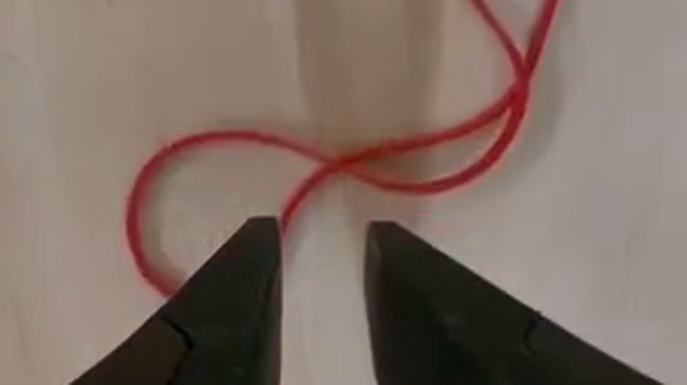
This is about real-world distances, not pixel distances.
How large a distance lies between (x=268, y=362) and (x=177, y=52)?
7.7 centimetres

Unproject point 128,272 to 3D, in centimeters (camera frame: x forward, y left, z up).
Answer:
(15.0, 4.4, -1.6)

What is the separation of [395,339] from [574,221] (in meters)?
0.082

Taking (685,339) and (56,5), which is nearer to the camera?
(56,5)

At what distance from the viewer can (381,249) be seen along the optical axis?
97 millimetres

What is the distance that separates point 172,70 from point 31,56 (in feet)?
0.090

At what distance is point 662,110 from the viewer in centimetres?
15.7

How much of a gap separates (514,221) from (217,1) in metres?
0.074

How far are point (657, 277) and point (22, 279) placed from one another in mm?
130

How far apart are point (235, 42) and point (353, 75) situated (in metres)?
0.024

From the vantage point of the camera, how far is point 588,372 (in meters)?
0.068

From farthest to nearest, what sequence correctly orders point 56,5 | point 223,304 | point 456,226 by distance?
point 456,226
point 56,5
point 223,304

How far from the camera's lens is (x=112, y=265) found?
5.86 inches

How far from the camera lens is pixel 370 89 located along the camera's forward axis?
5.81 inches

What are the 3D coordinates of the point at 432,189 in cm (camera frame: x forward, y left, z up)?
(15.4, -1.7, 0.1)

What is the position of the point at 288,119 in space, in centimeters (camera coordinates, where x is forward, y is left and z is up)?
(14.7, 1.1, 1.4)

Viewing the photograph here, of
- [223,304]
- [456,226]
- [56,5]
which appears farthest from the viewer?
[456,226]

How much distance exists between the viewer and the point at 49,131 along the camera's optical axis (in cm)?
14.1

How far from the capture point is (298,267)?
15.4 centimetres

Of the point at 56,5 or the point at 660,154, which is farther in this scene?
the point at 660,154

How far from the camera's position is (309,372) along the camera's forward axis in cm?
16.0

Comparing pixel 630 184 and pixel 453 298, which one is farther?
pixel 630 184

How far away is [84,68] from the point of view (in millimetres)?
139
